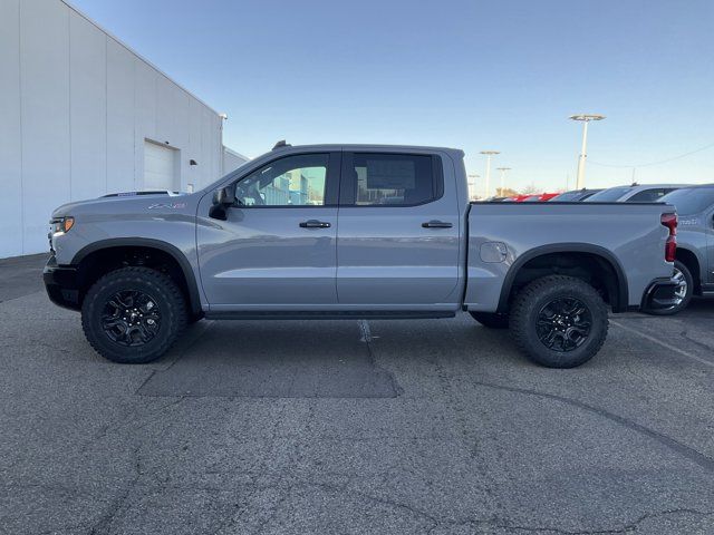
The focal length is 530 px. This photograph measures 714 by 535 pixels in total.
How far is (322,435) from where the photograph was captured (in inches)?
142

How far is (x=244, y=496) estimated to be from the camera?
9.33 ft

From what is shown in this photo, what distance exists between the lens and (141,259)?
527 centimetres

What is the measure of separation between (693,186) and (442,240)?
5990 mm

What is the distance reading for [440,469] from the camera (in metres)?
3.16

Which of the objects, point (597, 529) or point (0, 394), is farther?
point (0, 394)

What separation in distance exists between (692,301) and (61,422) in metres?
9.68

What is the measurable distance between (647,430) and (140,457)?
340 cm

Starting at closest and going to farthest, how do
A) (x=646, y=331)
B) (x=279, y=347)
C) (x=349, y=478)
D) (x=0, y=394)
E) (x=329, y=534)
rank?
1. (x=329, y=534)
2. (x=349, y=478)
3. (x=0, y=394)
4. (x=279, y=347)
5. (x=646, y=331)

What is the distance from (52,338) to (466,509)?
5141 millimetres

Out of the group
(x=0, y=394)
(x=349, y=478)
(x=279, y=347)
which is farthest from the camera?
(x=279, y=347)

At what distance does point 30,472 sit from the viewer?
10.0 feet

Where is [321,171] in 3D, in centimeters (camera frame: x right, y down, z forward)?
(-33, -92, 509)

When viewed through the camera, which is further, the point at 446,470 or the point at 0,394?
the point at 0,394

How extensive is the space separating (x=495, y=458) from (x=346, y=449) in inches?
36.7

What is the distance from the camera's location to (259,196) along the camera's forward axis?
5035 mm

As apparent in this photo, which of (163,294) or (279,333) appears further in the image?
(279,333)

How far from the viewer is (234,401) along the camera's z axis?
4176 mm

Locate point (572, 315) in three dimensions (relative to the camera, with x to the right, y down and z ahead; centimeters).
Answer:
(207, 47, 512)

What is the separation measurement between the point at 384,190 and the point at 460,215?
751mm

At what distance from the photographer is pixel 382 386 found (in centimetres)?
458

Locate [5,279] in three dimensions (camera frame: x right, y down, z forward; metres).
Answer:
(-6.63, 0.22, 10.06)

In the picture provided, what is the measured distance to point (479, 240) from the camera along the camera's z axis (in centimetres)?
496
